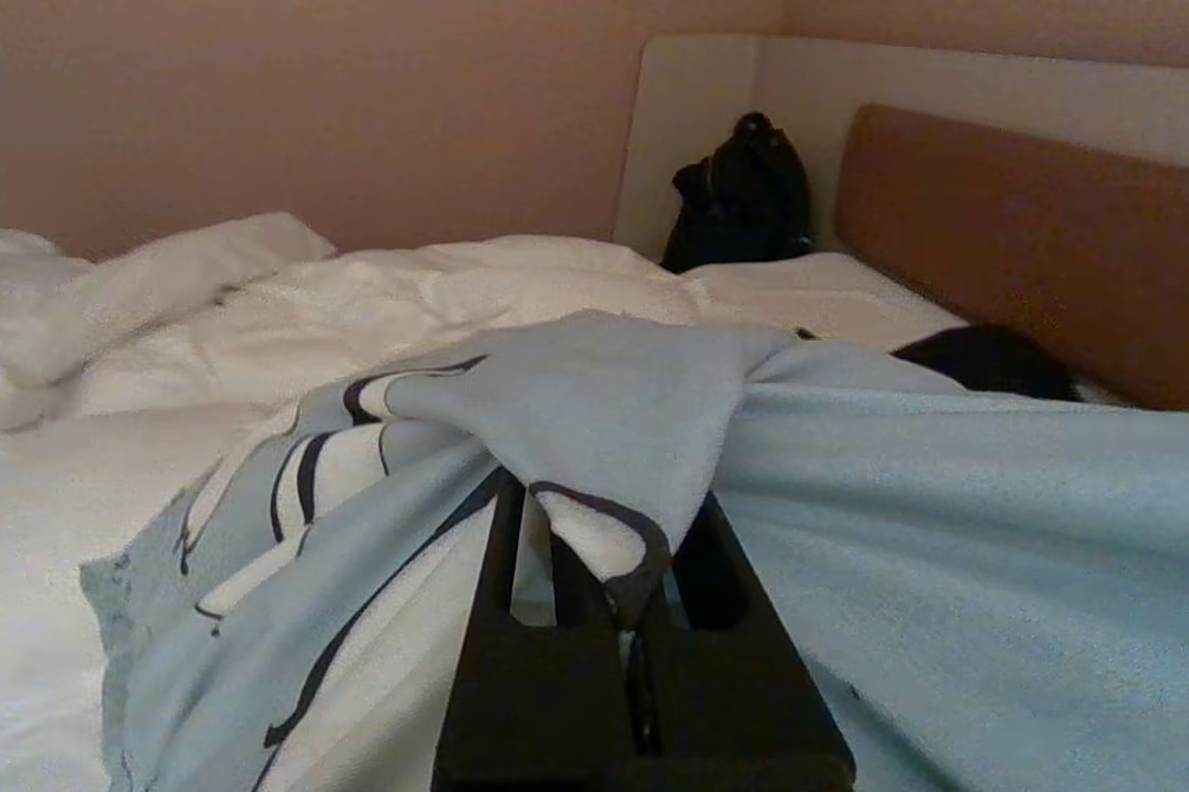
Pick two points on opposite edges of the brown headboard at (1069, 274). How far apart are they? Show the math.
True size ≈ 29.4 cm
Opposite edges: (1053, 354), (1096, 151)
Size in the image = √((1096 − 1053)² + (354 − 151)²) = 208 px
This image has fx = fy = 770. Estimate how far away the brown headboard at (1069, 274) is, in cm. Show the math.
Depth = focal length × true size ÷ size in the image = 770 × 29.4 ÷ 208 = 108.8 cm
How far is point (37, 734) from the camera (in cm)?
75.7
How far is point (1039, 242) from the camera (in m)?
1.19
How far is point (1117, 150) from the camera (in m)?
1.09
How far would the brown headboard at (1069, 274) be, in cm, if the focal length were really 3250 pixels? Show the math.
Depth = focal length × true size ÷ size in the image = 3250 × 29.4 ÷ 208 = 459.4 cm
